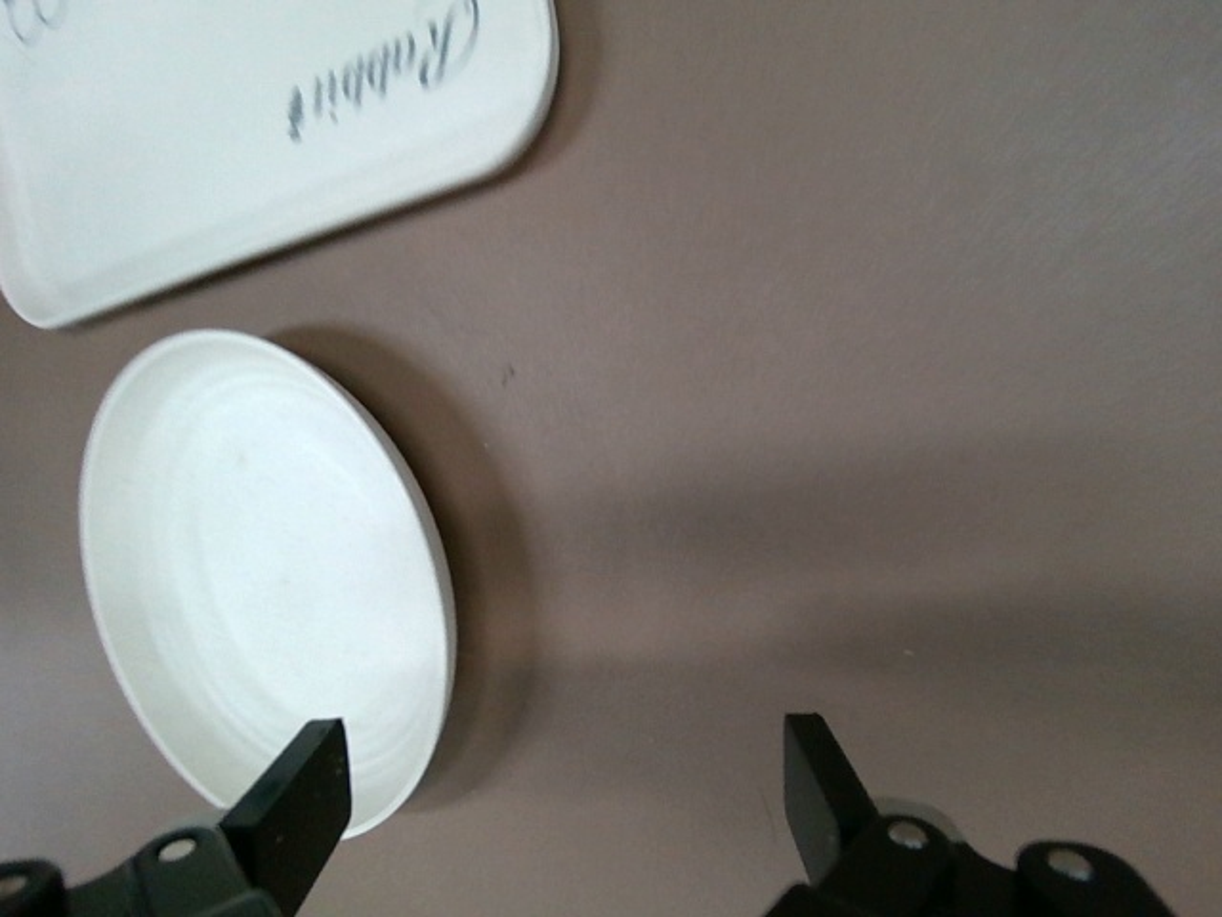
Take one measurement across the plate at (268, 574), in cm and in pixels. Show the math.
Real size ≈ 19.7 cm
Edges: (170, 337), (367, 830)
Apparent size = √((367 - 170)² + (830 - 337)²) = 531 px
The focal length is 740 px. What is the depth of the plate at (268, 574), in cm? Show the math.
Distance = focal length · real size / apparent size = 740 · 19.7 / 531 = 27.5 cm
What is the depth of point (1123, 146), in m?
0.162
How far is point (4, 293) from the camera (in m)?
0.337
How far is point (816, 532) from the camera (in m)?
0.206
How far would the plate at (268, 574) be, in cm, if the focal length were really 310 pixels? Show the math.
Distance = focal length · real size / apparent size = 310 · 19.7 / 531 = 11.5 cm
